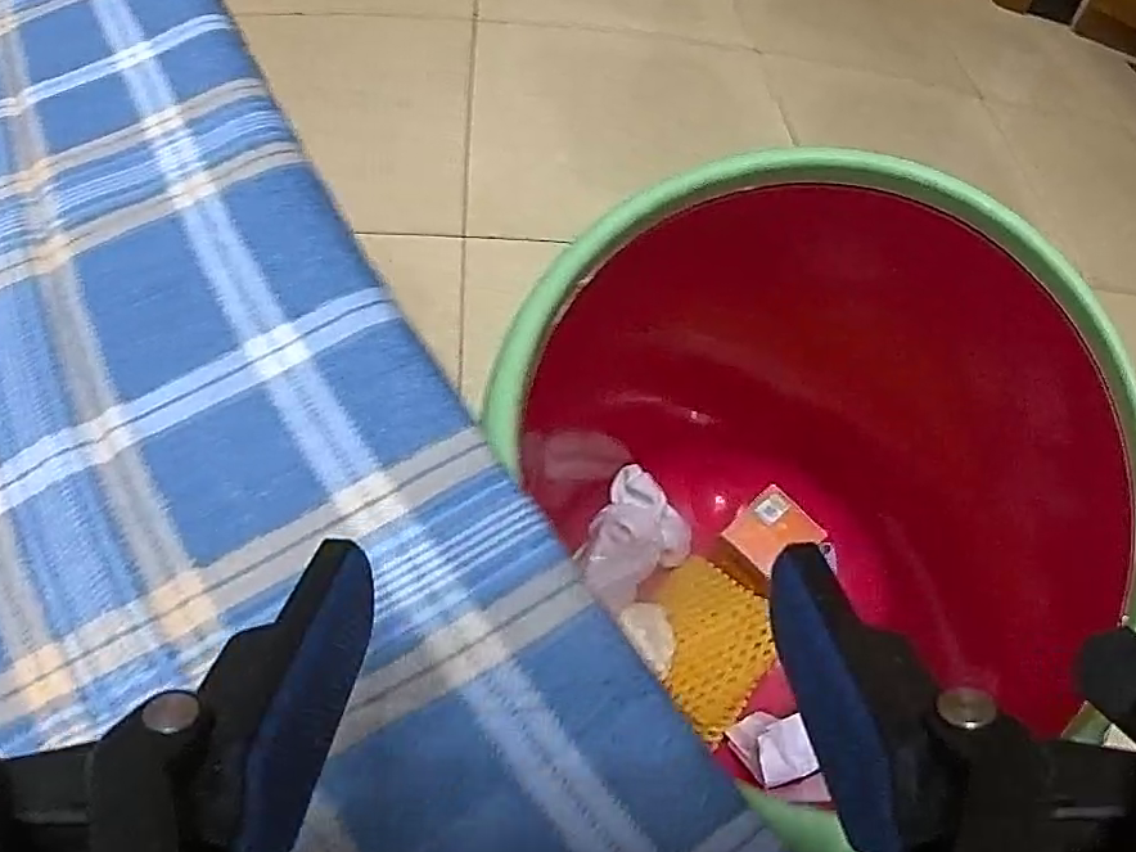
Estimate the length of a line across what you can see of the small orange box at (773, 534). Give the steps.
True span ≈ 5.3 cm
Endpoints: (733, 575), (800, 508)
Apparent span = √((800 - 733)² + (575 - 508)²) = 95 px
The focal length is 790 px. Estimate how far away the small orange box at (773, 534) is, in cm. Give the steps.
Distance = focal length × true span / apparent span = 790 × 5.3 / 95 = 44.1 cm
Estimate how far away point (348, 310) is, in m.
0.194
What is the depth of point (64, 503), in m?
0.152
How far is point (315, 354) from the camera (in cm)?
18.6
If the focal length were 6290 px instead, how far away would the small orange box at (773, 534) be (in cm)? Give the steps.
Distance = focal length × true span / apparent span = 6290 × 5.3 / 95 = 350.9 cm
